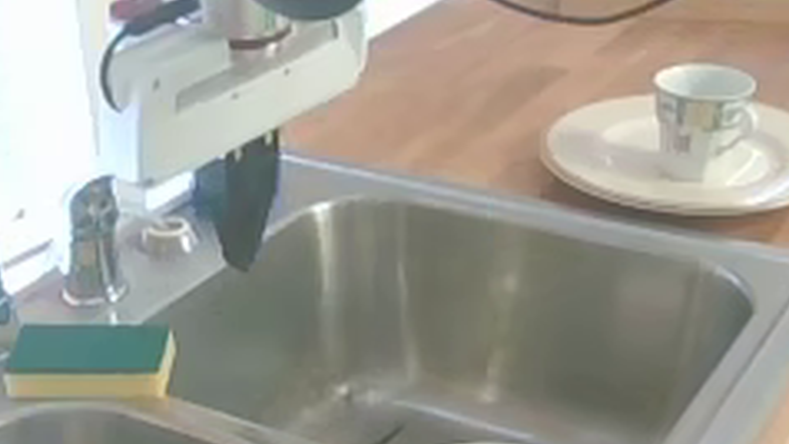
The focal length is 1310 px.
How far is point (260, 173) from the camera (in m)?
0.827
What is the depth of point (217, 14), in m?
0.719
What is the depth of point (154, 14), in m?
0.710
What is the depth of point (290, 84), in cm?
79.9
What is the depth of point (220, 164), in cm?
79.8
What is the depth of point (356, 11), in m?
0.809
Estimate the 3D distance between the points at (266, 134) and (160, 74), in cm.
11.6
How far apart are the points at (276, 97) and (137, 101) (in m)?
0.114
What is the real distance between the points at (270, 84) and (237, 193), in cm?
7.2
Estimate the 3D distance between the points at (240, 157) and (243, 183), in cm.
2.0
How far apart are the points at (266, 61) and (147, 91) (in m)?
0.098
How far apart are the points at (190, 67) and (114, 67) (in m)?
0.045
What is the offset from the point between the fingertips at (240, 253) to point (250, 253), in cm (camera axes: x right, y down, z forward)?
0.7, 0.2, -1.2
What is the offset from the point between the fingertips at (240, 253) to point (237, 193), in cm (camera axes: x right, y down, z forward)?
0.1, -3.1, -5.0
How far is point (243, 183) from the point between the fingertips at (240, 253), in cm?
6.2
